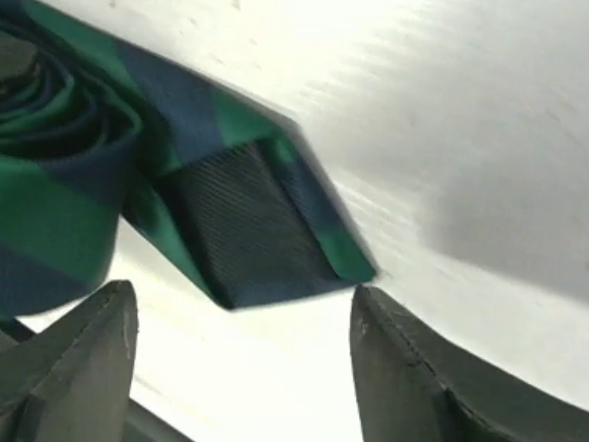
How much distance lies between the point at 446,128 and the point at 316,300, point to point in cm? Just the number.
7.7
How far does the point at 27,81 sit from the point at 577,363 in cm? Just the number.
15.0
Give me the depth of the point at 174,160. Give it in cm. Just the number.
18.1
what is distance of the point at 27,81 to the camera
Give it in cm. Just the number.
16.8
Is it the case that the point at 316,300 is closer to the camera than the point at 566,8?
No.
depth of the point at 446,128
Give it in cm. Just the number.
14.0
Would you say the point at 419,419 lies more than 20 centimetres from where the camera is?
No.
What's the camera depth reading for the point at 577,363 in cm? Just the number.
16.1
